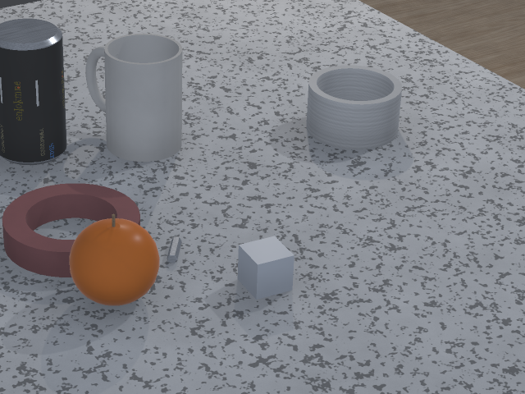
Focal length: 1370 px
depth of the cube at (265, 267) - 107.6 centimetres.
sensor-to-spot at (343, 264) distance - 113.7 centimetres.
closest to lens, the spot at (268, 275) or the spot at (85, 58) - The spot at (268, 275).
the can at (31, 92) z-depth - 122.8 centimetres.
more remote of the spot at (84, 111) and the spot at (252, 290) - The spot at (84, 111).
